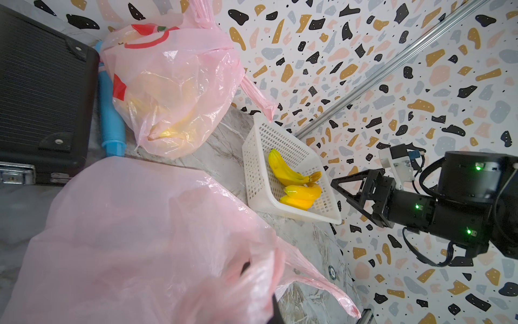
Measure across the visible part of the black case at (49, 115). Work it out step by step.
Actual size ≈ 20.5 cm
Edge pixels: (49, 27), (49, 184)
Size in the image = 184 - 27 = 157 px
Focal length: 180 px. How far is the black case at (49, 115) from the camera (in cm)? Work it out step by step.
Distance from the camera = focal length * actual size / size in the image = 180 * 20.5 / 157 = 23.5 cm
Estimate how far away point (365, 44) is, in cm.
59.5
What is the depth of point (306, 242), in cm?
57.1
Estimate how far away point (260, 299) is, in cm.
6.9
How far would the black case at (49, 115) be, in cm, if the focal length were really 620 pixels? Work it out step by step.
Distance from the camera = focal length * actual size / size in the image = 620 * 20.5 / 157 = 81.0 cm
